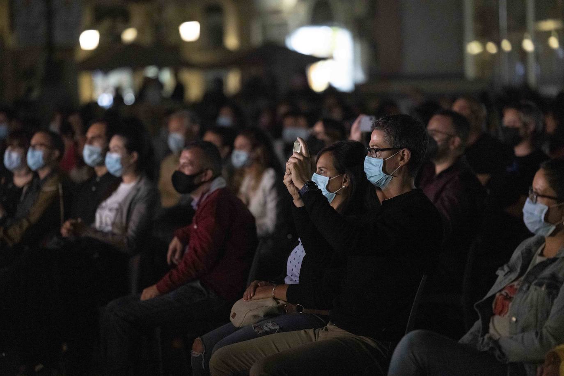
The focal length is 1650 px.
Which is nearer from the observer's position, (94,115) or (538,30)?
(94,115)

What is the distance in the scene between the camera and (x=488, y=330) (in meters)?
8.33

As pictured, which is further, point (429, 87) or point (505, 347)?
point (429, 87)

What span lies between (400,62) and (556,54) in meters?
16.9

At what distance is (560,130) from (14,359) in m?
5.12

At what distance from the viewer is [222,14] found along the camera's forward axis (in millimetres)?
74812

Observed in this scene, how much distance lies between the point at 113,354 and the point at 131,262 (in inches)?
64.0

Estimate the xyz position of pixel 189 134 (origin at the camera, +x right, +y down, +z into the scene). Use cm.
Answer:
(-99, -58, 1761)

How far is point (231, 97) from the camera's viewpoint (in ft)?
128

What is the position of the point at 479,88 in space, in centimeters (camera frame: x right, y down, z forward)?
(607, -306, 5059)

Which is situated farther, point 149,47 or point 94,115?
point 149,47

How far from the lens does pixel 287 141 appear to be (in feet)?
64.5

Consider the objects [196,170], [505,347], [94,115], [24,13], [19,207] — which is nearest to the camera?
[505,347]

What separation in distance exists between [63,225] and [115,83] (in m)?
57.0

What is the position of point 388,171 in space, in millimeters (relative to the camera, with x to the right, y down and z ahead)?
(504, -79, 7789)

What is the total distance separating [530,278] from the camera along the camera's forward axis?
7.90 metres

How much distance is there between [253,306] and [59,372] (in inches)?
115

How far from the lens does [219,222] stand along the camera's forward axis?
33.5 ft

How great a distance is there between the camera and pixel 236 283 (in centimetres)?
1028

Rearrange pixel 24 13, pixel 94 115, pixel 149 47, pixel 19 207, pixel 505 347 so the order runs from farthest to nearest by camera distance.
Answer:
pixel 24 13, pixel 149 47, pixel 94 115, pixel 19 207, pixel 505 347

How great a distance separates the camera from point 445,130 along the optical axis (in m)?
12.0

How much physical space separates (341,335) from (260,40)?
6689cm

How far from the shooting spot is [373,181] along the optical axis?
26.0 ft
